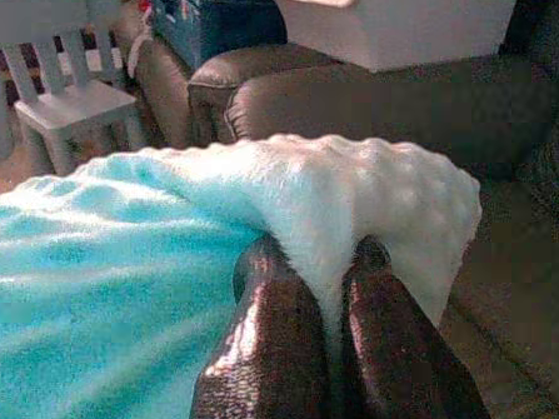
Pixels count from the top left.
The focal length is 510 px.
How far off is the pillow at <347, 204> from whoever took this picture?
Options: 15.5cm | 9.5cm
9.5cm

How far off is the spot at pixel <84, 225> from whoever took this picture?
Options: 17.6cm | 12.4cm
12.4cm

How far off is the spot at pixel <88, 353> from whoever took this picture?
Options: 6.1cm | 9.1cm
9.1cm

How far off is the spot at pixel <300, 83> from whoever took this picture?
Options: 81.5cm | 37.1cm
81.5cm

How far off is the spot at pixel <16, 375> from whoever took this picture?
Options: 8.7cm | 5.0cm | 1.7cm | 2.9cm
8.7cm

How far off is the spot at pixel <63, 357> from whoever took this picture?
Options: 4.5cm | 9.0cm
9.0cm

